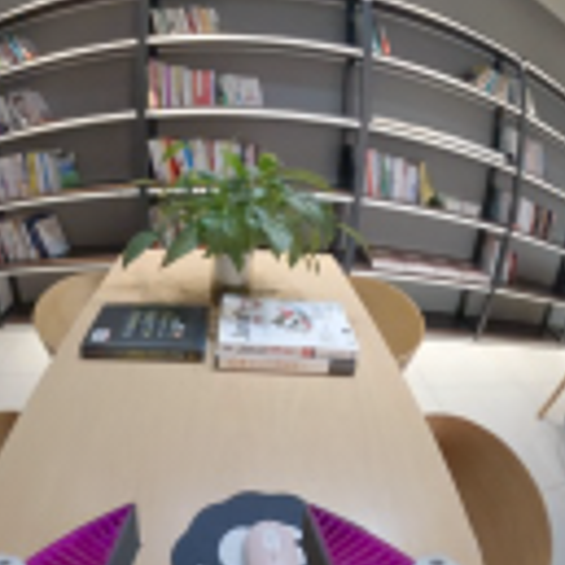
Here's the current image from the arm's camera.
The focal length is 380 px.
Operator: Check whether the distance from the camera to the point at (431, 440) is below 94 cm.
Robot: yes
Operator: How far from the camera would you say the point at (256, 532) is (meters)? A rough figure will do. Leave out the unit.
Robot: 0.36
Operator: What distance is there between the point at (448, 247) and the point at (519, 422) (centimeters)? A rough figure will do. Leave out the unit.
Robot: 129
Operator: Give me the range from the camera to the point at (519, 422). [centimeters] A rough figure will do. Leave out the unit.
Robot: 175
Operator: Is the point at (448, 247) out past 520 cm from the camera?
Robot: no
